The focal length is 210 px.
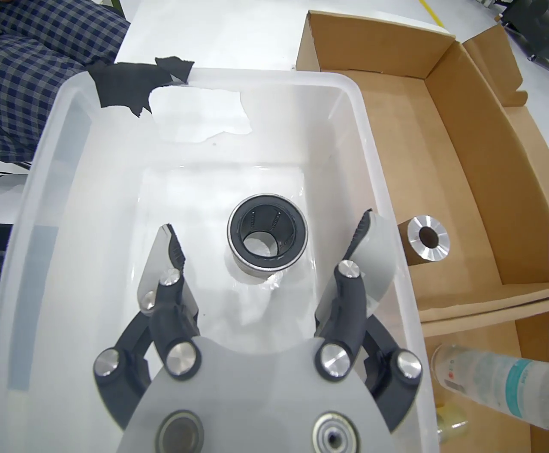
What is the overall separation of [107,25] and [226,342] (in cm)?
56.8

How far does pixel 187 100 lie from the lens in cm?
14.2

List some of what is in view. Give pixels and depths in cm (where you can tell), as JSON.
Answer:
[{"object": "black bearing", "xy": [258, 223], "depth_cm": 15.2}, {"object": "clear bin", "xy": [369, 142]}]

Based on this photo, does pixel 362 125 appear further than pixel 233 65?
No

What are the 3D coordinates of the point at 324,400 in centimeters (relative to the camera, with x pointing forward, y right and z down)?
(4.9, 1.4, 4.6)

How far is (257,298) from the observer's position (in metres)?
0.178

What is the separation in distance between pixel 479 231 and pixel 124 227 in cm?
37.3

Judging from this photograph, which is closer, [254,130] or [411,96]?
[254,130]

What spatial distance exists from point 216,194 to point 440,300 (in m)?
0.244

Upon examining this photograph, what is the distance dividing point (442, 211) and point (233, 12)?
16.57 inches

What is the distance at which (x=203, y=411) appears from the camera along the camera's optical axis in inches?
1.83

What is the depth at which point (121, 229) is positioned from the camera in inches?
7.00

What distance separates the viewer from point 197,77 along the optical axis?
128 mm

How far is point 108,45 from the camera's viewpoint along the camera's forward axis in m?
0.352

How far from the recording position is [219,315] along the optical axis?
0.171 m

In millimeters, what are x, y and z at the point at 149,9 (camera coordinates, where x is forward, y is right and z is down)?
(298, -192, -334)

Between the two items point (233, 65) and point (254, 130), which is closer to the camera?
point (254, 130)

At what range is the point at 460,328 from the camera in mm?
122
